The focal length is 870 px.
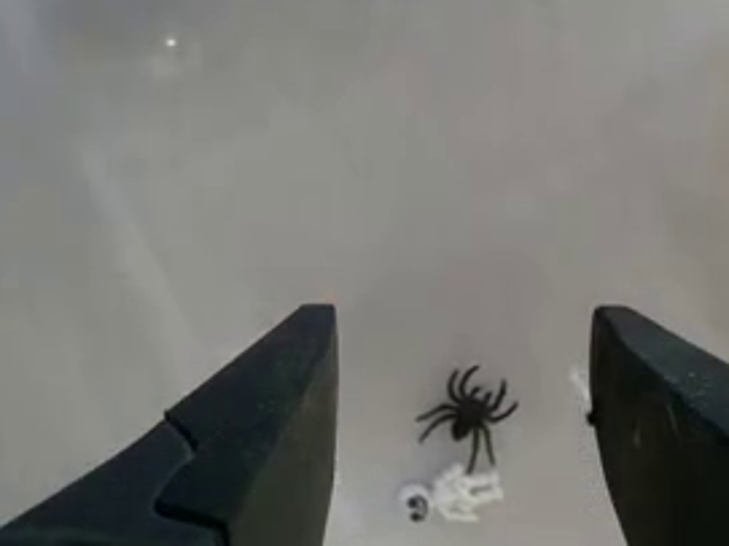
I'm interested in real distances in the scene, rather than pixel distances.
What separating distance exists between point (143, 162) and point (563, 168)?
14.8 centimetres

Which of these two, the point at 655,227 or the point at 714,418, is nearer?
the point at 714,418

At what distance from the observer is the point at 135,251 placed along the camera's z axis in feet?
1.009

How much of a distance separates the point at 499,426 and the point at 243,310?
0.316ft

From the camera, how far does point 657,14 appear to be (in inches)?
12.14

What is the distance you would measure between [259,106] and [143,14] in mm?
54

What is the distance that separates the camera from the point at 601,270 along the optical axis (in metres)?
0.304

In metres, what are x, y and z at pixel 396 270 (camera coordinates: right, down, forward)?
(0.011, -0.001, 0.305)

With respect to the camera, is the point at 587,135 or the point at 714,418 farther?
the point at 587,135

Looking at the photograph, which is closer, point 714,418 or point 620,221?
point 714,418

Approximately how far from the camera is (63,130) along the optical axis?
0.311 meters

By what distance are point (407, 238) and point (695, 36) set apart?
129 mm

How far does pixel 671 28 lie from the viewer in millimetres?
308

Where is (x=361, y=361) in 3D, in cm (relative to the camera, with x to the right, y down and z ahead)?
(-0.1, 3.0, 30.3)

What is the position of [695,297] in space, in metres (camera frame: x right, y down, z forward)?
(0.116, 0.008, 0.302)

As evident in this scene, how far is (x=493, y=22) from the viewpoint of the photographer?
30.9 centimetres

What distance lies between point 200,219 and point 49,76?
0.247ft

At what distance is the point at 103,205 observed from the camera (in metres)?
0.309

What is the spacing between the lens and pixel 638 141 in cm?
30.6

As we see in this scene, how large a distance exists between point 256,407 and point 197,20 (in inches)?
10.22

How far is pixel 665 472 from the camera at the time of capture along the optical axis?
85 mm
